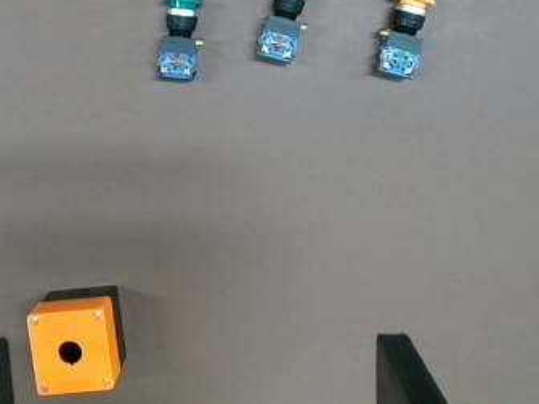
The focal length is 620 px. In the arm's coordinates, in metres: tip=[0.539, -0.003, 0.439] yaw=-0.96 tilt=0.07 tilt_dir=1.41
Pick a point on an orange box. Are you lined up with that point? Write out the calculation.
Orange box: pixel (76, 331)
Spot straight below the gripper: (243, 152)
Error right in the image ~ -0.153 m
Error up in the image ~ -0.158 m
Image right, in the arm's axes = (cos(yaw), sin(yaw)) = (cos(-0.96), sin(-0.96)) = (0.574, -0.819)
Image up, in the arm's axes = (-sin(yaw), cos(yaw)) = (0.819, 0.574)
Move = error right * image right + error up * image up = -0.153 * (0.574, -0.819) + (-0.158) * (0.819, 0.574) = (-0.217, 0.035) m
New position = tip + move = (0.539, -0.003) + (-0.217, 0.035) = (0.322, 0.032) m
Length of the move = sqrt((-0.217)**2 + 0.035**2) = 0.220 m
Lined up (within 0.02 m)? 0.220 >= 0.02, so no
